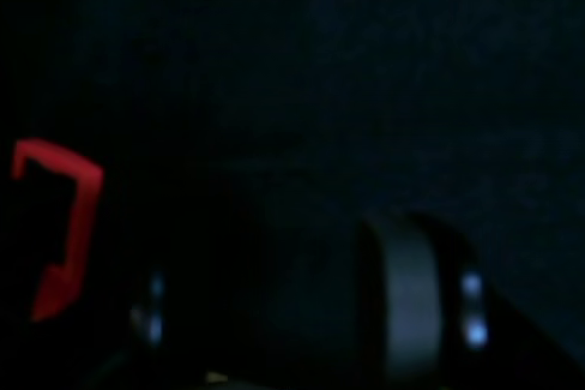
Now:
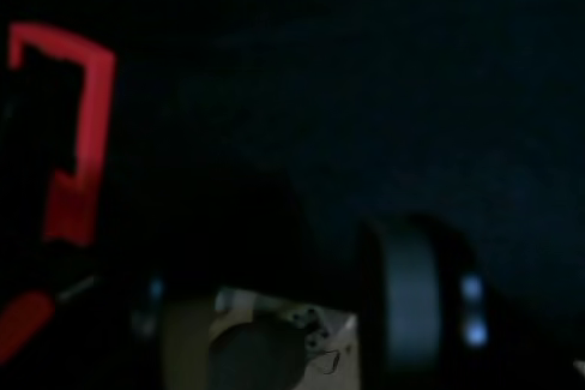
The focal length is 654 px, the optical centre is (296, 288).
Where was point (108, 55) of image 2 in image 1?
[97, 172]
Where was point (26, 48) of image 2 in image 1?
[28, 162]
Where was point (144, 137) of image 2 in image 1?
[125, 239]
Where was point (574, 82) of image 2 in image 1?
[467, 224]
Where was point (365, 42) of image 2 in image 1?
[307, 179]
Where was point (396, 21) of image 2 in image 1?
[331, 165]
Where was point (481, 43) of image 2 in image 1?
[396, 189]
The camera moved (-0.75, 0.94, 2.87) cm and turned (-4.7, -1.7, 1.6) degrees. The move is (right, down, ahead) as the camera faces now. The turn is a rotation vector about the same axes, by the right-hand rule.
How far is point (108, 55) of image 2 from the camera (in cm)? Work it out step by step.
In image 1: (97, 172)
Lens distortion: small
Corrected for the turn = (97, 172) rotated by (4.7, 1.7, -1.6) degrees = (111, 122)
Shift in y = 122 - 55 = 67 px
Pixels from centre = 122 - 288 = -166 px
Depth = (focal length · move down - pixels from centre · move ahead) / shift = (654 · 0.94 - (-166) · 2.87) / 67 = (614.76 - (-476.42)) / 67 = 1091.18 / 67 = 16.3 cm
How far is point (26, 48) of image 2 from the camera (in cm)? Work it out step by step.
In image 1: (28, 162)
Lens distortion: small
Corrected for the turn = (28, 162) rotated by (4.7, 1.7, -1.6) degrees = (41, 115)
Shift in y = 115 - 48 = 67 px
Pixels from centre = 115 - 288 = -173 px
Depth = (focal length · move down - pixels from centre · move ahead) / shift = (654 · 0.94 - (-173) · 2.87) / 67 = (614.76 - (-496.51)) / 67 = 1111.27 / 67 = 16.6 cm
